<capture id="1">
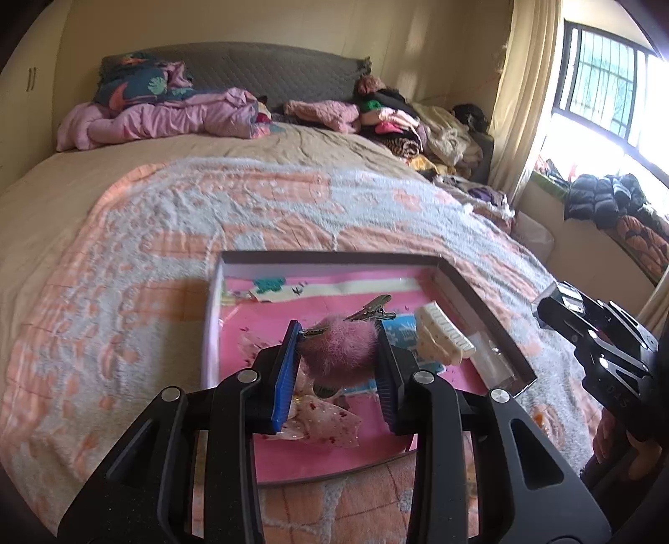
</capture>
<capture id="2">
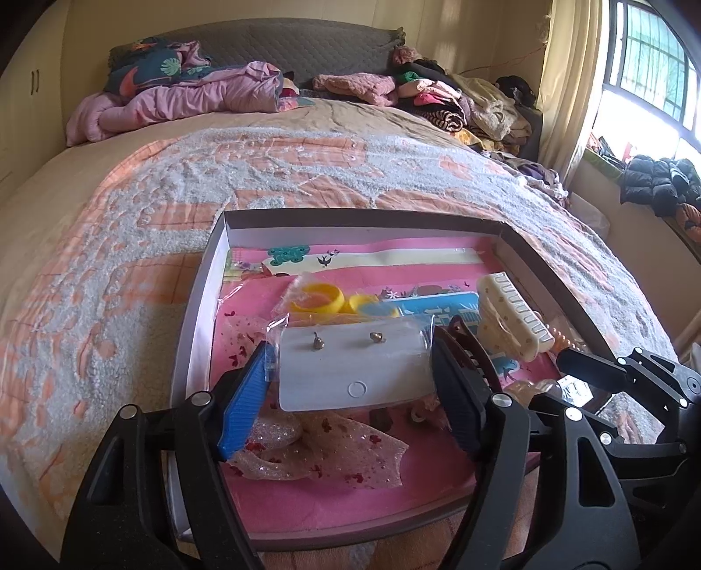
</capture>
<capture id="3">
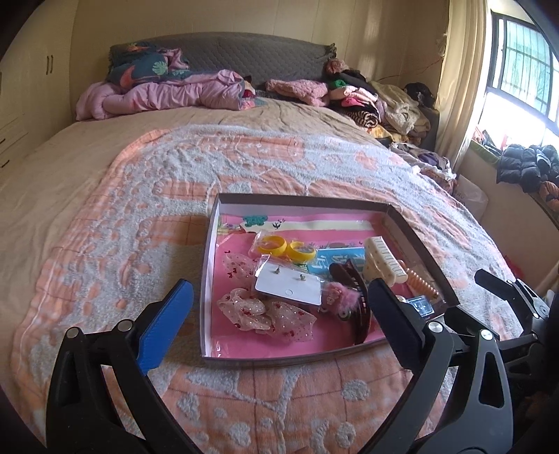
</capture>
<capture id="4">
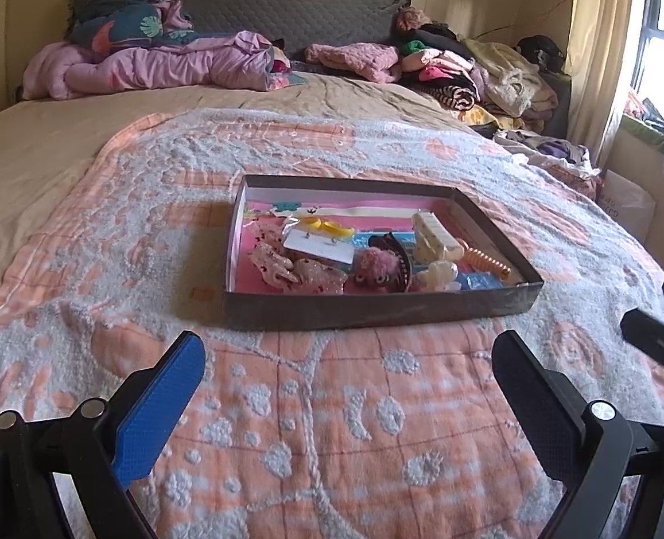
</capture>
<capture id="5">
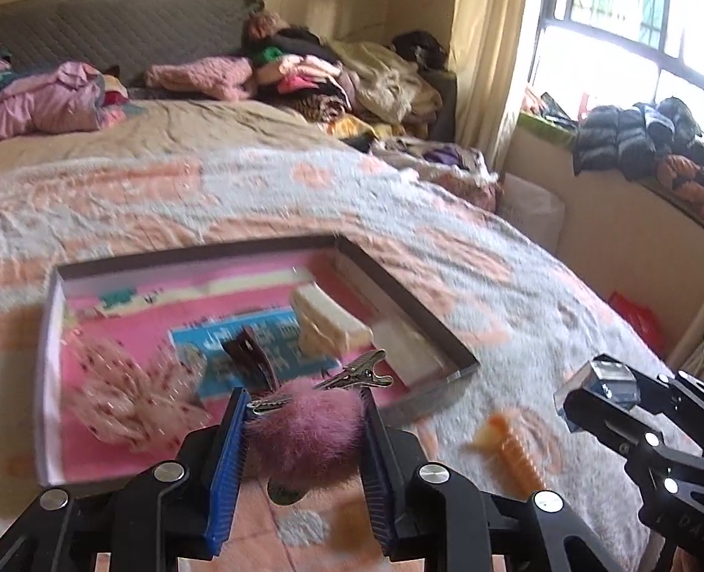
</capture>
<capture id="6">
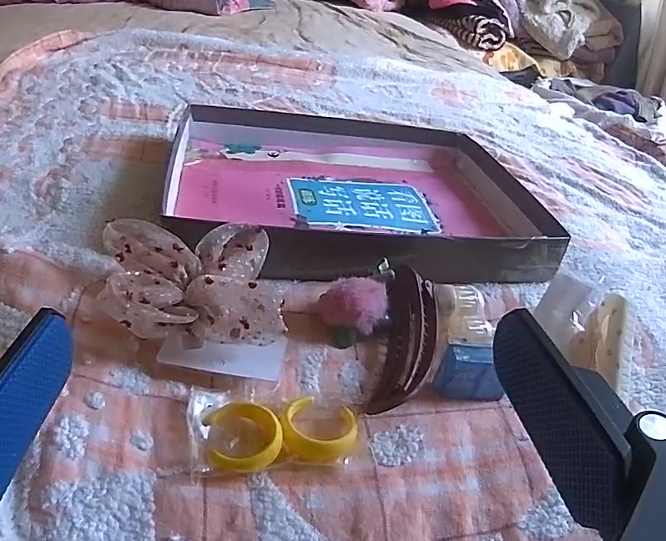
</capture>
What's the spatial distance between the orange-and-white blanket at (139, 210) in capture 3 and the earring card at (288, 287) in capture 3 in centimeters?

26.8 centimetres.

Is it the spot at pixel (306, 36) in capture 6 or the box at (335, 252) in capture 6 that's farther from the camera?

The spot at pixel (306, 36) in capture 6.

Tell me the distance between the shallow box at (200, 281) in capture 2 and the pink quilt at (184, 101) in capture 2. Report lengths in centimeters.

112.5 centimetres.

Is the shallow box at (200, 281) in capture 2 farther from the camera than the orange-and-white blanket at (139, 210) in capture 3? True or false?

False.

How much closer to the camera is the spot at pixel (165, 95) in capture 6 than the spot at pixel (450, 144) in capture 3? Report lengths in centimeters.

67.2 centimetres.

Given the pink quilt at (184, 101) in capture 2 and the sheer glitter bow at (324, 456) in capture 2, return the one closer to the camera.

The sheer glitter bow.

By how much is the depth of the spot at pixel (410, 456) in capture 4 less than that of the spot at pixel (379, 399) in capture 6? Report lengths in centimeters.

5.9 centimetres.

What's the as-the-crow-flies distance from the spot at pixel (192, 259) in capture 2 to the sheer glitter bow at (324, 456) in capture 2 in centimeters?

19.5 centimetres.

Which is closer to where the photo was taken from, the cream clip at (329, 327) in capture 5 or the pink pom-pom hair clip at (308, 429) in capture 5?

The pink pom-pom hair clip.

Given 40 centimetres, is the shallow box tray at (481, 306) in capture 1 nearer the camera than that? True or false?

True.

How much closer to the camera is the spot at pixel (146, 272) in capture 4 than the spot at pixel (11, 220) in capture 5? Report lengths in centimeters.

6.8 centimetres.

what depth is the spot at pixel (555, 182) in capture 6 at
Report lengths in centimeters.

57.5 centimetres.

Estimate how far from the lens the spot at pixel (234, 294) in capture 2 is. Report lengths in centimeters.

18.8 centimetres.

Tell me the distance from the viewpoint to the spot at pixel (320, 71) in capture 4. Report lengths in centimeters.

165.4 centimetres.

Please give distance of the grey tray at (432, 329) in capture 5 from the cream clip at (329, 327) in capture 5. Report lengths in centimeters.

9.5 centimetres.

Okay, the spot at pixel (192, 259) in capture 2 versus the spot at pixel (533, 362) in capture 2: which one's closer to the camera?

The spot at pixel (533, 362) in capture 2.

